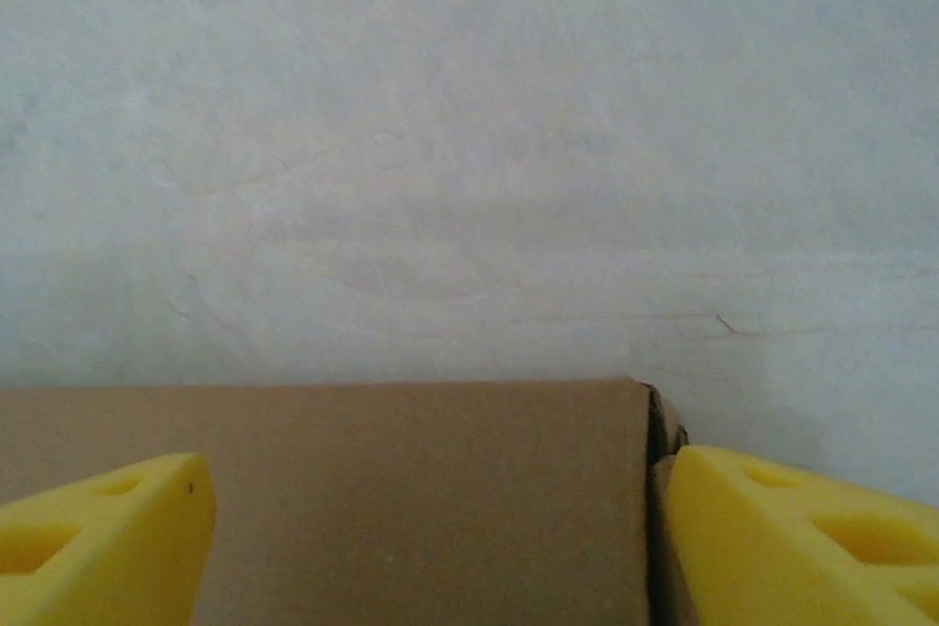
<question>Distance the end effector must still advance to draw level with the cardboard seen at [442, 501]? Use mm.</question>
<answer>15</answer>
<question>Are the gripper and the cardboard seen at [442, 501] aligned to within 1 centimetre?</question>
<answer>nope</answer>
